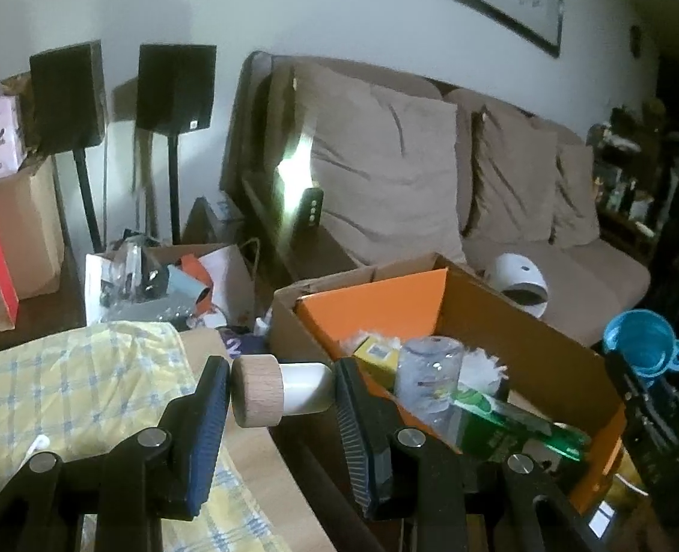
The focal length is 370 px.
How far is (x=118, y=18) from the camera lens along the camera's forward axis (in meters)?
0.674

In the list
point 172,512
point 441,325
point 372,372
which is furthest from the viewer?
point 441,325

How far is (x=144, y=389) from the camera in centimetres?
28.1

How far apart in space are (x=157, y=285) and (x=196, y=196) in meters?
0.516

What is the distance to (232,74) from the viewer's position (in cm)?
92.5

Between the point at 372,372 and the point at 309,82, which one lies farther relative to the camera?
the point at 309,82

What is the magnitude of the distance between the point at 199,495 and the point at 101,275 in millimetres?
684

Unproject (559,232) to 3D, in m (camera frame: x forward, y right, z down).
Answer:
(1.433, 0.989, -0.186)

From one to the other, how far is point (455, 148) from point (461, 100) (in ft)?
0.747

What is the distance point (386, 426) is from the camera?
85 millimetres

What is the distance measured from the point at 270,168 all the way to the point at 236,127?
198 mm

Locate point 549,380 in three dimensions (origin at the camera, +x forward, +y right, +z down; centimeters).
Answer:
(37.5, 25.2, 12.0)

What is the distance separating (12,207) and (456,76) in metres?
1.507

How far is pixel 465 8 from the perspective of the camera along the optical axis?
114.3cm

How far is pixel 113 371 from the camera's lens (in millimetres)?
290

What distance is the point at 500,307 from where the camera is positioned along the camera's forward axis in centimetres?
42.7

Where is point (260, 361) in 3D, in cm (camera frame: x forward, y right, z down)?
(11.4, -2.5, 2.7)

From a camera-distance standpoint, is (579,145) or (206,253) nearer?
(206,253)

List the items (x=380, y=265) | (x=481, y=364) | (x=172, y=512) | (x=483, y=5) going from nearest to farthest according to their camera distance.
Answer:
(x=172, y=512)
(x=481, y=364)
(x=380, y=265)
(x=483, y=5)

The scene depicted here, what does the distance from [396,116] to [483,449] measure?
89.3 centimetres

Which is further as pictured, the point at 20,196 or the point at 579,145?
the point at 579,145

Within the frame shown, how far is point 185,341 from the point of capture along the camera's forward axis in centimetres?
35.1

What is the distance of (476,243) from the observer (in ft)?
3.946
